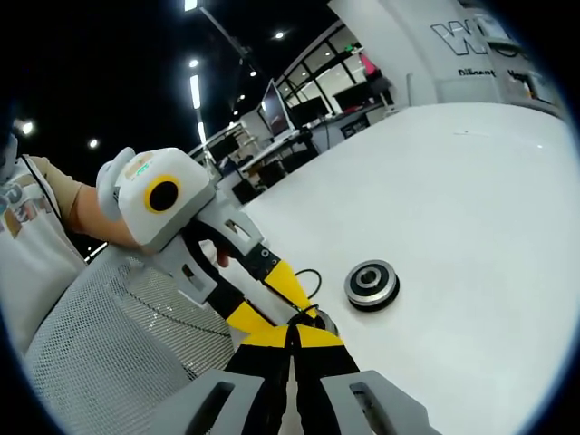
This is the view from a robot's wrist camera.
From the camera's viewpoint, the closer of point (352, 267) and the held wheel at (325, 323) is the held wheel at (325, 323).
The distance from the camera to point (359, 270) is 14.7 centimeters.
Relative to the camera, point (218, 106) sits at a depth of 331.9 centimeters.
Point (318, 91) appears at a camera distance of 331.0 centimeters.
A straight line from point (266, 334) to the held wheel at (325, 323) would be 5.2 centimeters long.
